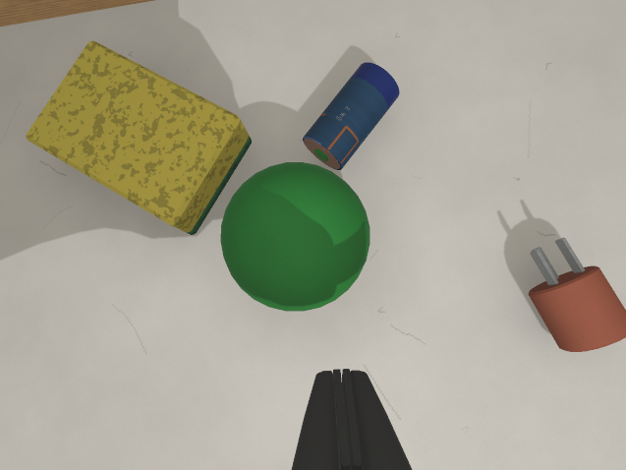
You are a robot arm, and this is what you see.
1. Looking at the gripper, is the sponge at column 142, row 137 off to its left or its right?
Left
2. Give the depth of the sponge at column 142, row 137 relative to the camera. Round it.
0.20 m
3. What would it take, sideways and vertically, for the arm to point at the ball at column 295, row 236? Round it.
0.02 m to the left and 0.03 m up
4. Current distance from fingertips to the charger at column 579, row 304? Round it.
0.11 m
5. State the distance between the gripper fingertips and the point at column 50, row 404. Round it.
0.18 m
